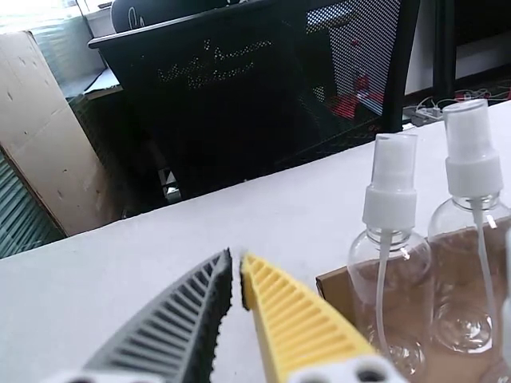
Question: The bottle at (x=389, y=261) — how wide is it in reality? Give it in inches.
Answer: ~1.6 in

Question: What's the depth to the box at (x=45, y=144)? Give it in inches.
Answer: ~44.1 in

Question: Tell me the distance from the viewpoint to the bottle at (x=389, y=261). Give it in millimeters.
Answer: ~178 mm

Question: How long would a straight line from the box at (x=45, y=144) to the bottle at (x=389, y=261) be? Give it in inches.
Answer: ~47.3 in

